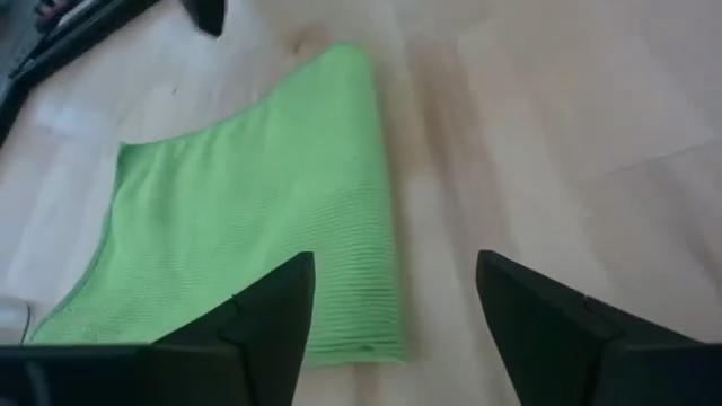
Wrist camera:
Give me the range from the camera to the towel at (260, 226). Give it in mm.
From the lens, the towel at (260, 226) is about 189 millimeters away.
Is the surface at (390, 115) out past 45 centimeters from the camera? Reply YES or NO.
NO
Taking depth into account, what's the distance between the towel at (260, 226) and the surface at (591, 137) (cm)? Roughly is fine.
A string stretched from the towel at (260, 226) to the surface at (591, 137) would measure 15 centimeters.
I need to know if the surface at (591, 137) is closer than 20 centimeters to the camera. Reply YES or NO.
YES
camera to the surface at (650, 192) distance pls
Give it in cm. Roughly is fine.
The surface at (650, 192) has a depth from the camera of 12 centimeters.
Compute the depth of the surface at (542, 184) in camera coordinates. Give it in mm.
The surface at (542, 184) lies at roughly 138 millimeters from the camera.
